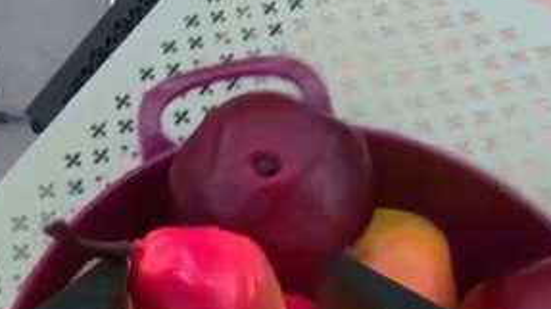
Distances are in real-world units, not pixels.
Operator: Next, the distance between the spot at pixel (363, 8) and the spot at pixel (381, 206).
Robot: approximately 126 millimeters
Operator: The spot at pixel (354, 29) is less than 600 millimeters from camera, true?
Robot: yes
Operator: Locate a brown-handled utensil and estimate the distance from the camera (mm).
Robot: brown-handled utensil not found
